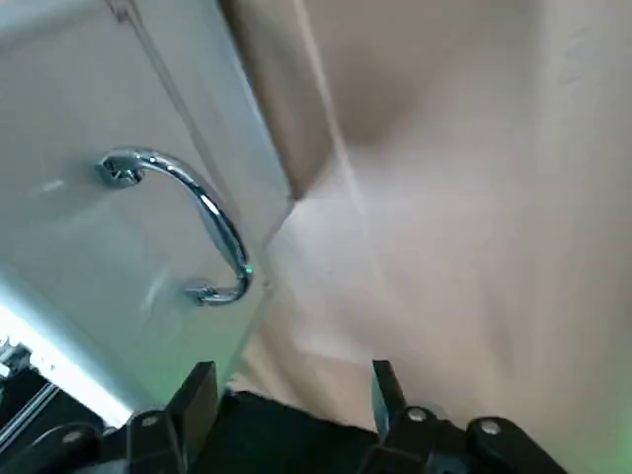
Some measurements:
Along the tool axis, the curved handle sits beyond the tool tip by seven centimetres.
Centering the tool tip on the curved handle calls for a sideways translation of ten centimetres to the left.
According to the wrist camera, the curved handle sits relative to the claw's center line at nine centimetres up.
